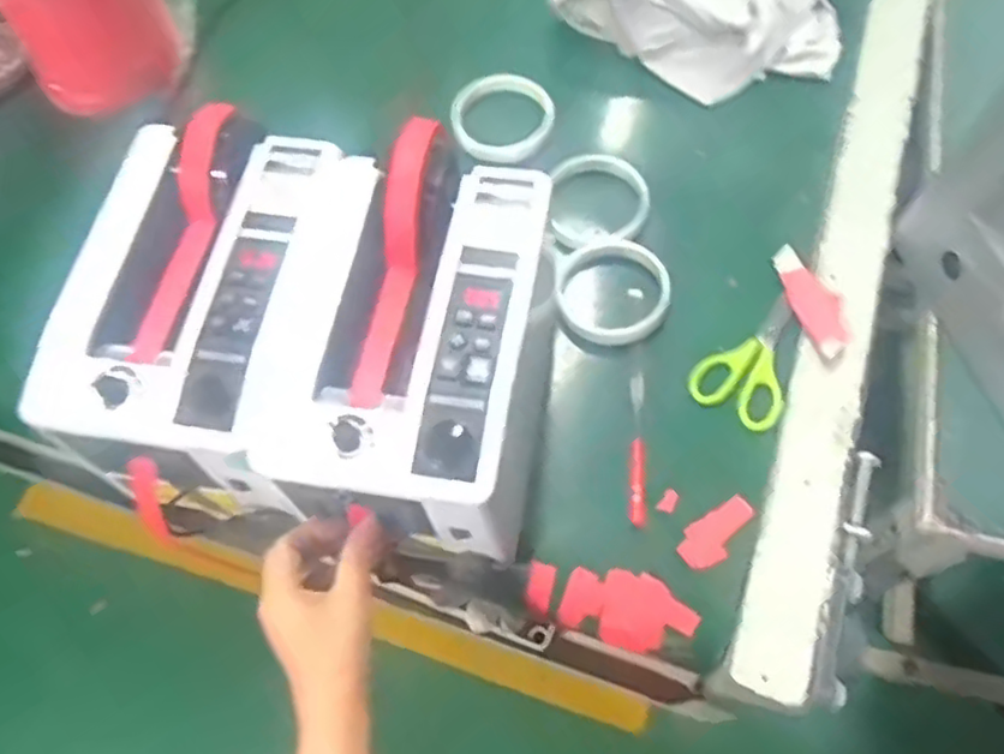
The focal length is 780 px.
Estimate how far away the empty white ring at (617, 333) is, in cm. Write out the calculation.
Edges: (554, 291), (671, 291)
Actual size ≈ 8.8 cm
Size in the image = 671 - 554 = 117 px
Depth = focal length × actual size / size in the image = 780 × 8.8 / 117 = 58.7 cm
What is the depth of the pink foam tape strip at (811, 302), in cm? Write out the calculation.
Edges: (781, 246), (842, 349)
Actual size ≈ 8.9 cm
Size in the image = √((842 - 781)² + (349 - 246)²) = 120 px
Depth = focal length × actual size / size in the image = 780 × 8.9 / 120 = 57.9 cm
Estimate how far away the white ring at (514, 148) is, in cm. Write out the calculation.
Edges: (449, 117), (555, 117)
Actual size ≈ 8.9 cm
Size in the image = 555 - 449 = 106 px
Depth = focal length × actual size / size in the image = 780 × 8.9 / 106 = 65.5 cm
